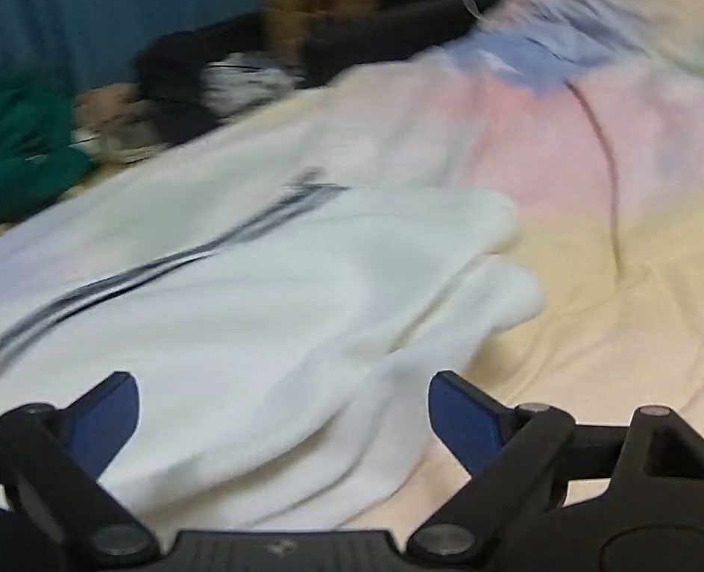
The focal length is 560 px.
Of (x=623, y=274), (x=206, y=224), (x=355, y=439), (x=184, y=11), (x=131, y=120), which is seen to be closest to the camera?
(x=355, y=439)

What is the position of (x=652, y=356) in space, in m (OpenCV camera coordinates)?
(0.167, 0.040, 0.277)

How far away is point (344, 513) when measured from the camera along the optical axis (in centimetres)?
21.0

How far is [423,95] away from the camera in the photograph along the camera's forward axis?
0.593 meters

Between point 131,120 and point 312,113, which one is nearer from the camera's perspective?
point 312,113

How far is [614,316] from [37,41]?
1607 millimetres

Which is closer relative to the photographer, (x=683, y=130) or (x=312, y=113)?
(x=683, y=130)

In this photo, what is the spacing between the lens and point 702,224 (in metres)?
0.351

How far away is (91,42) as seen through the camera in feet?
4.570

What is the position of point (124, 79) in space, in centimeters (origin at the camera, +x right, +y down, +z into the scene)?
(-67.7, -62.5, 150.3)

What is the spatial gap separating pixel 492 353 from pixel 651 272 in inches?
5.28

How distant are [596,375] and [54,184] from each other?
109.1 centimetres

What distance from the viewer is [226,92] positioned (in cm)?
127.5

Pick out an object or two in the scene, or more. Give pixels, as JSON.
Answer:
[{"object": "white pant legs", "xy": [291, 277]}]

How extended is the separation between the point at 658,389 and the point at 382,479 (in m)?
0.156

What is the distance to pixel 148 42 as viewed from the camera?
4.955ft

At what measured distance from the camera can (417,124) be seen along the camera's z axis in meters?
0.533

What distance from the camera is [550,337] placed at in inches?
11.77
